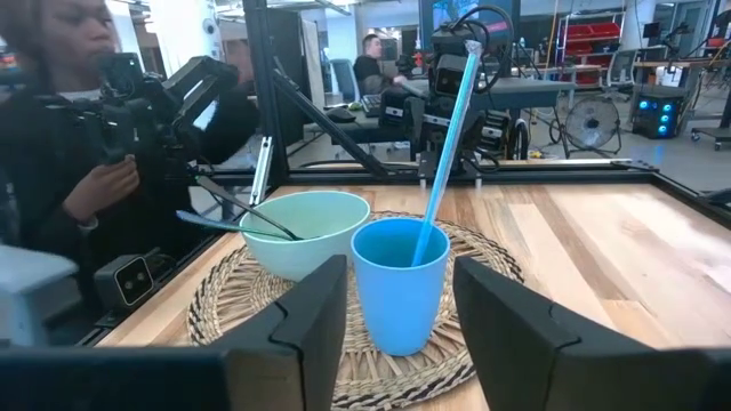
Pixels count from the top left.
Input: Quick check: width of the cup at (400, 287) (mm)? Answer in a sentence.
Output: It measures about 66 mm.
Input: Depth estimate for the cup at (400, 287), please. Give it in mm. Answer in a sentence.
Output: That's 273 mm.
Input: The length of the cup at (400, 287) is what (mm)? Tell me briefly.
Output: 118 mm, roughly.
